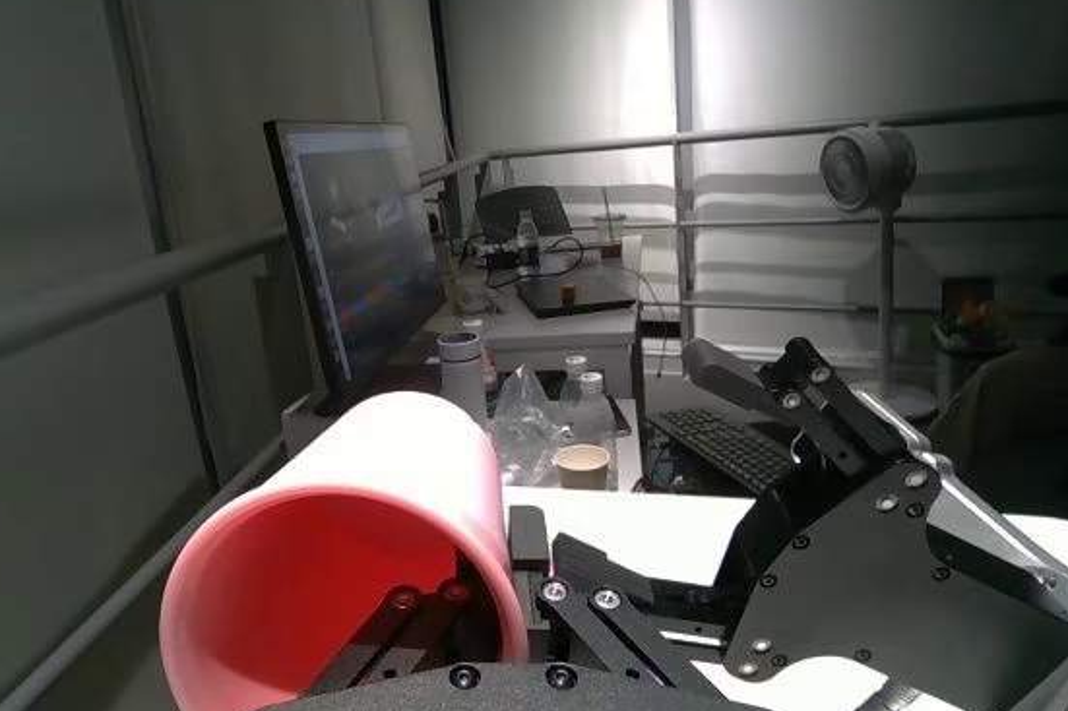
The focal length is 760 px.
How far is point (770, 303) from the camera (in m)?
2.946
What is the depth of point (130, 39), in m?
1.196
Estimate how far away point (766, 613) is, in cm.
22.2
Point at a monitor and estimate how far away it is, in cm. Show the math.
Position in the image: (359, 258)
Edge pixels: (335, 124), (388, 360)
Span in pixels = √((388 - 335)² + (360 - 124)²) = 242 px
Actual span ≈ 35.2 cm
Depth = focal length · actual span / span in pixels = 760 · 35.2 / 242 = 110.5 cm
